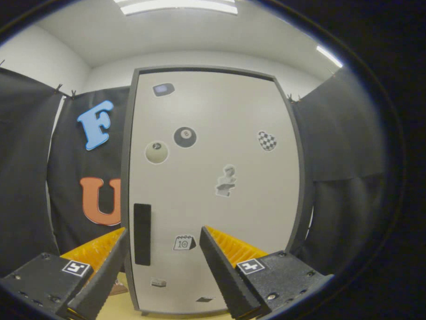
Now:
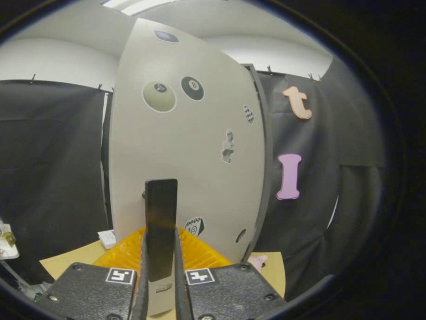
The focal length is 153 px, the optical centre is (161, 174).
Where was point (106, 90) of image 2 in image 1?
[65, 92]
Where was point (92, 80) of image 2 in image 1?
[50, 82]
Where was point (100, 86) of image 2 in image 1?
[59, 87]
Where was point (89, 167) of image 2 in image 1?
[31, 184]
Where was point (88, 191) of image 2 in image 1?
[31, 215]
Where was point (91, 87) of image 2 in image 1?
[50, 86]
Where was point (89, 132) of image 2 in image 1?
[35, 140]
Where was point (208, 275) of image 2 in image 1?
on the gripper
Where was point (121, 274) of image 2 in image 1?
on the gripper
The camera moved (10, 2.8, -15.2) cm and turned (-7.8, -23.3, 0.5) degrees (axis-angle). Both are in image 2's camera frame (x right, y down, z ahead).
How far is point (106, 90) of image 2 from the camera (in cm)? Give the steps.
Same point in image 1: (65, 92)
Lens distortion: too large to triangulate
Estimated depth ≈ 122.2 cm
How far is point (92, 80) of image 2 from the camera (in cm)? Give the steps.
Same point in image 1: (50, 82)
Lens distortion: too large to triangulate
Estimated depth ≈ 132.5 cm
